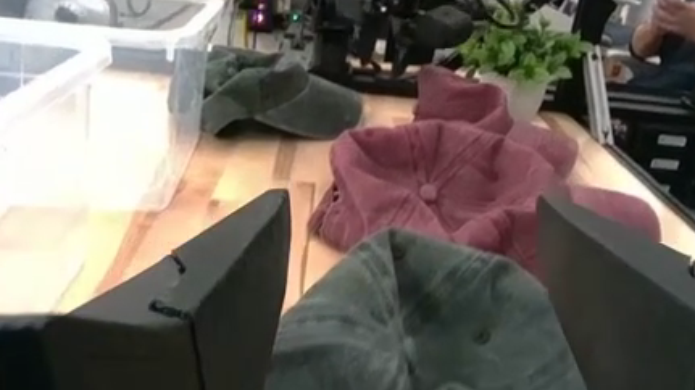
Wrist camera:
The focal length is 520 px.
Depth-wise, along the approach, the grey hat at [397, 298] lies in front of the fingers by 12.8 cm.
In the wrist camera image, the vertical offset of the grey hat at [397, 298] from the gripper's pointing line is 12.3 cm down.
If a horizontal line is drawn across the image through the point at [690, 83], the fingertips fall below it.
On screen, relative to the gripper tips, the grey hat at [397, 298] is lower.
